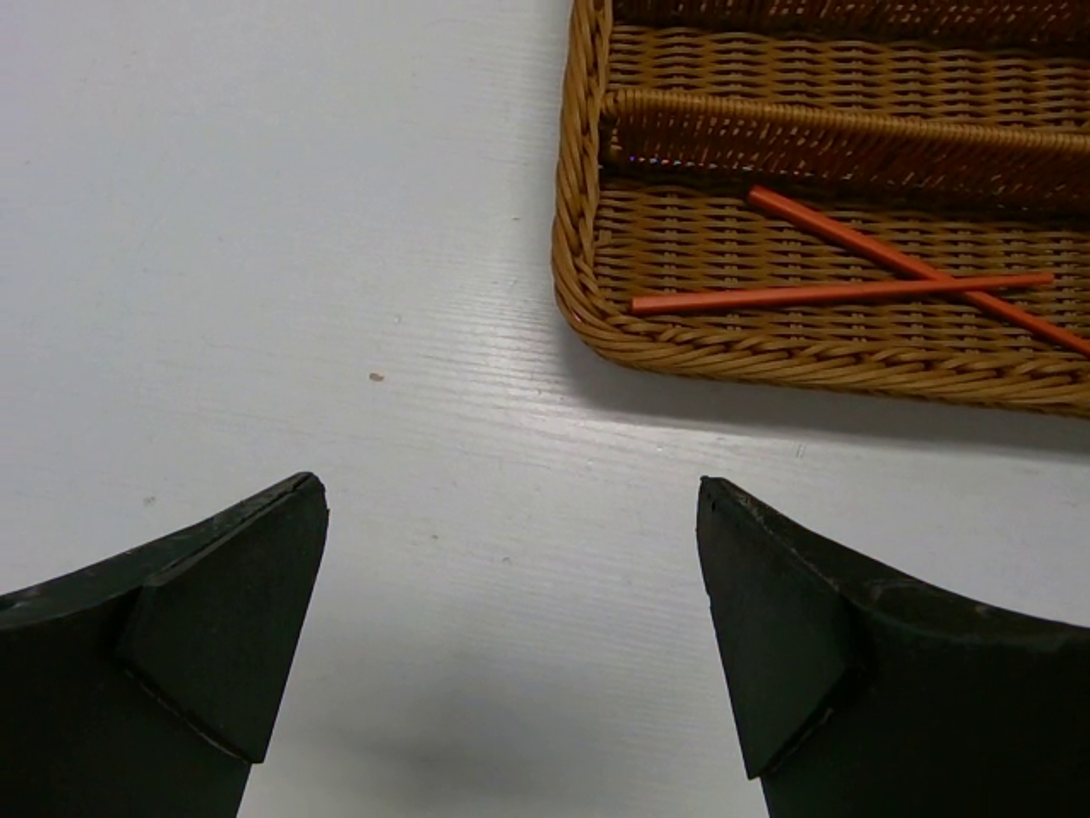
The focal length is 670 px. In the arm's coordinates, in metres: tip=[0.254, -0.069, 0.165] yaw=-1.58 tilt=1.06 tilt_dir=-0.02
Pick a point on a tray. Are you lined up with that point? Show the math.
Tray: pixel (929, 123)
Where the gripper would land if lowered straight down: (518, 511)
Error right in the picture ≈ 0.162 m
Error up in the picture ≈ 0.148 m
Picture right, in the arm's axes = (cos(yaw), sin(yaw)) = (cos(-1.58), sin(-1.58)) = (-0.009, -1.000)
Picture up, in the arm's axes = (-sin(yaw), cos(yaw)) = (1.000, -0.009)
Move = error right × picture right + error up × picture up = 0.162 × (-0.009, -1.000) + 0.148 × (1.000, -0.009) = (0.147, -0.163) m
Goal = tip + move = (0.254, -0.069) + (0.147, -0.163) = (0.401, -0.232) m
Length of the move = √(0.147² + (-0.163)²) = 0.219 m
Lined up (within 0.02 m)? 0.219 ≥ 0.02, so no
